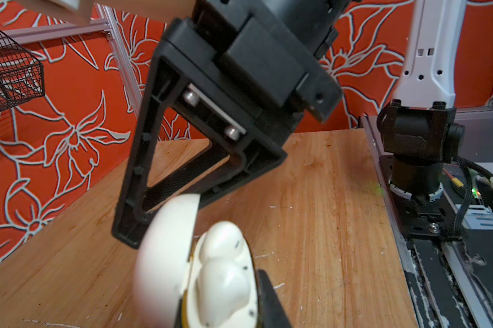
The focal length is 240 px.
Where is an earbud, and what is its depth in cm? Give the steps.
Pixel: (222, 282)
Opposite edges: (198, 293), (250, 291)
Span in pixels = sqrt((250 - 198)**2 + (293 - 291)**2) = 52 px
Physical span ~ 1.5 cm
Distance = focal length * physical span / span in pixels = 240 * 1.5 / 52 = 6.9 cm
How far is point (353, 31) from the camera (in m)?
0.60
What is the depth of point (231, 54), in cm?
8.1
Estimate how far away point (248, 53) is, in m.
0.08
